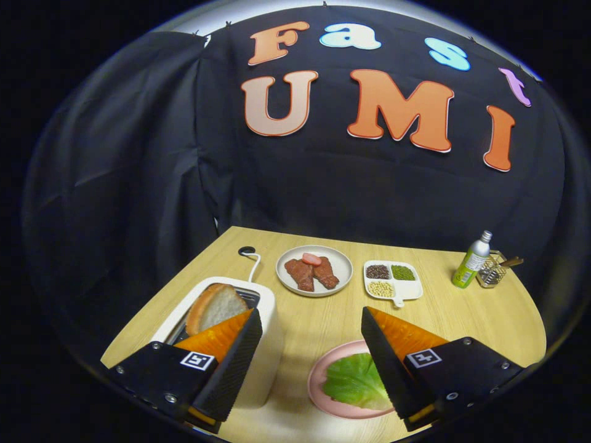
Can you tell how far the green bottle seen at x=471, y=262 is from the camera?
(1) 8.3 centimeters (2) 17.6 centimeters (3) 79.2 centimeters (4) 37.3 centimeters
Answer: 4
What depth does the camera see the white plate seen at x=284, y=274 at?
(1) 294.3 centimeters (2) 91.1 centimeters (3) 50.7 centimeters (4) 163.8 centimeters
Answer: 3
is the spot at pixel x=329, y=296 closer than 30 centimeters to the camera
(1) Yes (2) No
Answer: 2
